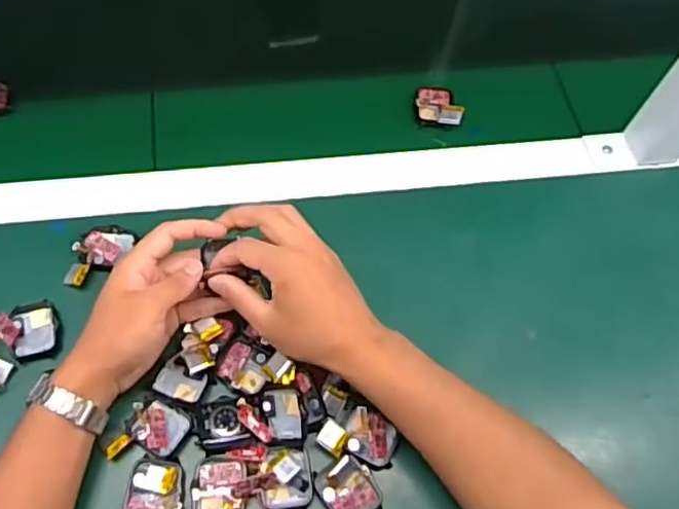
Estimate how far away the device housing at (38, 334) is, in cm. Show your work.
Endpoints: (36, 302), (35, 358)
Physical span ≈ 4.5 cm
Span in pixels = sqrt((36 - 35)^2 + (358 - 302)^2) = 56 px
Focal length ≈ 650 px
Distance from the camera = focal length * physical span / span in pixels = 650 * 4.5 / 56 = 52.2 cm
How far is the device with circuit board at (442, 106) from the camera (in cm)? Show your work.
Endpoints: (415, 108), (464, 108)
Physical span ≈ 4.8 cm
Span in pixels = 464 - 415 = 49 px
Distance from the camera = focal length * physical span / span in pixels = 650 * 4.8 / 49 = 63.7 cm
